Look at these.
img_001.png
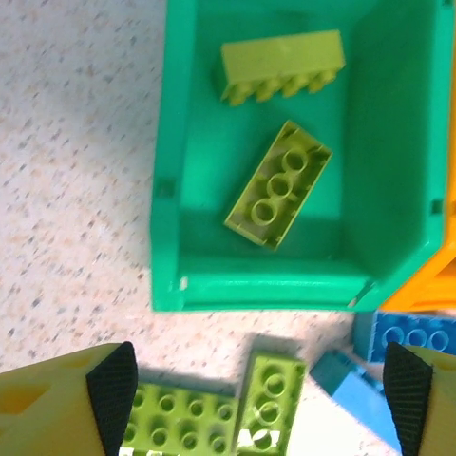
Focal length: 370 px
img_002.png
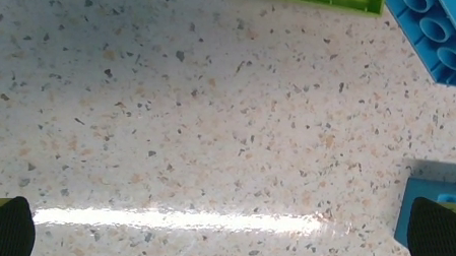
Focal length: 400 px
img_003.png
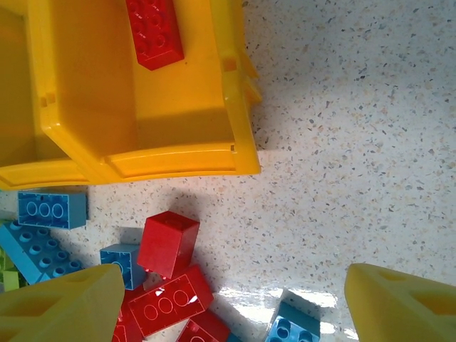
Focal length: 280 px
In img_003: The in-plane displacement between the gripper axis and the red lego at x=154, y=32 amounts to 5.9 cm left and 7.5 cm up.
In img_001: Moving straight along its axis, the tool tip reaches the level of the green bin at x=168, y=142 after 6.2 cm.
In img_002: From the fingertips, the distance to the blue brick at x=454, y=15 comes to 11.8 cm.
